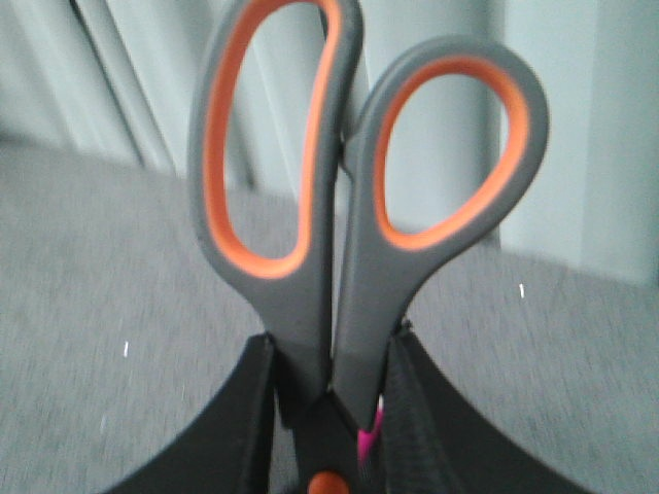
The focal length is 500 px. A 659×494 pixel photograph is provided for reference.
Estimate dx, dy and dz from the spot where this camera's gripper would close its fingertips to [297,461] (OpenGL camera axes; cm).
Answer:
(-0.9, -2.0, 0.0)

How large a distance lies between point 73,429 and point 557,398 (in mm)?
349

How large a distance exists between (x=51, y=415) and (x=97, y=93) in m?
0.424

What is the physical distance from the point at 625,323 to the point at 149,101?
54.2cm

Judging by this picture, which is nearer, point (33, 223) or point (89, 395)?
point (89, 395)

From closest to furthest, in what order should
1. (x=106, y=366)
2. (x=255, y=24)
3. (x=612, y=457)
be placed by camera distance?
1. (x=255, y=24)
2. (x=612, y=457)
3. (x=106, y=366)

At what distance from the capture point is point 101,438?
0.369 meters

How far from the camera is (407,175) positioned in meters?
0.484

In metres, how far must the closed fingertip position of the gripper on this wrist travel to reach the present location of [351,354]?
0.009

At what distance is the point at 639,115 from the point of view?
1.160 feet

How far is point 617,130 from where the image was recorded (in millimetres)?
362

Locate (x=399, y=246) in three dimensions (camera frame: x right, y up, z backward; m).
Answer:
(0.014, -0.002, -0.110)

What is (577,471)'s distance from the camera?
0.998 feet

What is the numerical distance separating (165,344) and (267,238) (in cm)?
15.7

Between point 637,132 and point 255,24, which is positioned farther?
point 637,132

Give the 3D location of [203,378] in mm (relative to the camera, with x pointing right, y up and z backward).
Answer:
(-103, -113, -402)

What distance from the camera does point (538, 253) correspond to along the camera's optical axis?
461 mm

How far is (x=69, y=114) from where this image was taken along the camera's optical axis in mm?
730

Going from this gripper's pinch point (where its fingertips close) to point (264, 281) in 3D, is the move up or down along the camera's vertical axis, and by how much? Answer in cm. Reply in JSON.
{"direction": "up", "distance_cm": 2.2}

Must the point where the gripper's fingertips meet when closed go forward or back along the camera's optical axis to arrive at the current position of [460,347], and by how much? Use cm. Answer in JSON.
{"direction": "forward", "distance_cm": 27.4}

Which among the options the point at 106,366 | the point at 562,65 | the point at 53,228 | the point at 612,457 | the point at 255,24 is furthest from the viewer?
the point at 53,228

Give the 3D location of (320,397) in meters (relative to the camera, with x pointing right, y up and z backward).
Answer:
(-0.003, -0.036, -0.113)

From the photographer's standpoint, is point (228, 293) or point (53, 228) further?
point (53, 228)

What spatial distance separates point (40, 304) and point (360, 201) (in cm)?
50.1

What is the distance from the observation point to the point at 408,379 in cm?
9.0

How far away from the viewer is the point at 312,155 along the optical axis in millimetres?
110

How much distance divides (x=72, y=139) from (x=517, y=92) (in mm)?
801
